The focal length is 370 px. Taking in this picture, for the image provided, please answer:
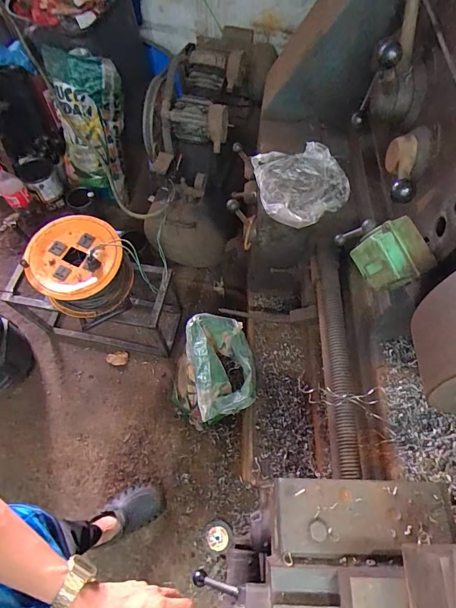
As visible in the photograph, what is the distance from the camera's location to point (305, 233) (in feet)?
2.832

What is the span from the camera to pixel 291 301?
1144 mm

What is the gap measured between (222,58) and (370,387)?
1.098 meters

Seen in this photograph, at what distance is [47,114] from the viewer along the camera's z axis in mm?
1497

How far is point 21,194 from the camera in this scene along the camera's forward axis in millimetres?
1530

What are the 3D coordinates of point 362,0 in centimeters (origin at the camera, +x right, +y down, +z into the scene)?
(28.3, -63.9, 77.6)

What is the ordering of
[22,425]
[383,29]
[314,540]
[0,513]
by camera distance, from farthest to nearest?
[22,425], [383,29], [314,540], [0,513]

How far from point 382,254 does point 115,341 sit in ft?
3.800

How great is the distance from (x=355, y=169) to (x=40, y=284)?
0.892 m

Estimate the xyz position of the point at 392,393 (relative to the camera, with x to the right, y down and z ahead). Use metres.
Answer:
(0.318, 0.172, 0.711)

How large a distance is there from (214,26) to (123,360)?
1476 mm

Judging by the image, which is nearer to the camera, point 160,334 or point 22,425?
point 160,334

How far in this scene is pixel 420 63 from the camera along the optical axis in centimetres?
65.1

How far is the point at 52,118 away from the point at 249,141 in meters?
0.906

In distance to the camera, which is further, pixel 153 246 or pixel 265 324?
pixel 153 246

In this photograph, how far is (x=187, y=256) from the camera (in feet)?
4.779

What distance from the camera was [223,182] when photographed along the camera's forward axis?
1191 millimetres

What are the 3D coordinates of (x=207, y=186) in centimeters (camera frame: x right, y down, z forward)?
(-6.8, -38.6, 121.1)

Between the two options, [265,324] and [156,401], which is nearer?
[265,324]

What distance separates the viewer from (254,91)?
138.2 cm

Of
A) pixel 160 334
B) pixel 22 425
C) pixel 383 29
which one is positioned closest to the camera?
pixel 383 29

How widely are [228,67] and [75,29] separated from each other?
523mm

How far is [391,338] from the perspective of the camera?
30.70 inches
